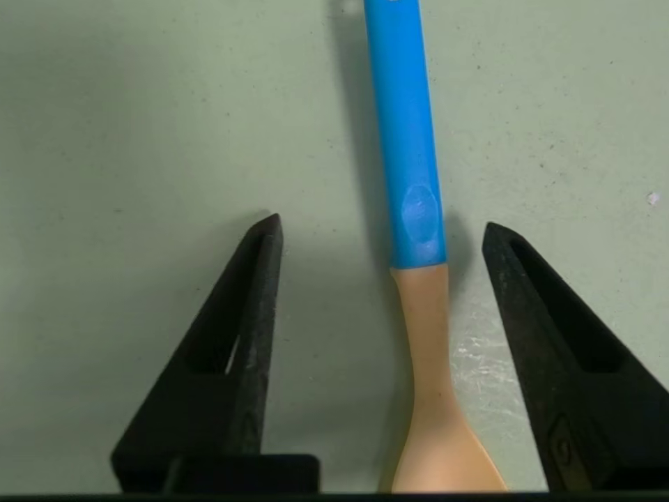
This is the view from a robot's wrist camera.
what depth is the point at (226, 258) at
[1] 4.9 inches
[2] 11.3 inches
[3] 7.4 inches
-> 1
Along the viewing direction, how far away is the blue-handled yellow spoon located at (419, 279)?
[1] 3.2 inches
[2] 4.7 inches
-> 2
Quick check: how far is the blue-handled yellow spoon located at (419, 279) from the point at (368, 432)?
[1] 1.9 inches
[2] 4.7 inches
[3] 3.0 inches
-> 1
